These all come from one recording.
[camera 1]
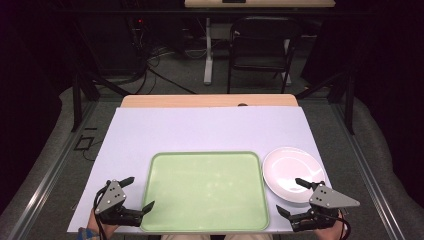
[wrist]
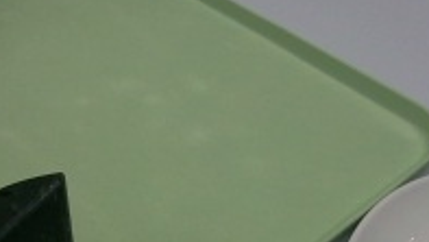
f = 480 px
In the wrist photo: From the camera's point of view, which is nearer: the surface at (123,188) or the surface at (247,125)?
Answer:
surface at (123,188)
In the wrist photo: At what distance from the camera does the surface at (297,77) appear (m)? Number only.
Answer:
0.331
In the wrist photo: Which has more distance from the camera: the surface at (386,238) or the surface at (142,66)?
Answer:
surface at (142,66)
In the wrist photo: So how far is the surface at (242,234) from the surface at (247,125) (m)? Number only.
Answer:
0.084
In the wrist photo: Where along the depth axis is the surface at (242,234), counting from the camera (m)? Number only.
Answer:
0.221
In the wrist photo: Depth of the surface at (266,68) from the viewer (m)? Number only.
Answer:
0.339
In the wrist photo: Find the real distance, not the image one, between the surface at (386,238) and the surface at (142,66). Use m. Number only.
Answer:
0.203
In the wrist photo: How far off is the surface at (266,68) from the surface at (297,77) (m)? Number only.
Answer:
0.023
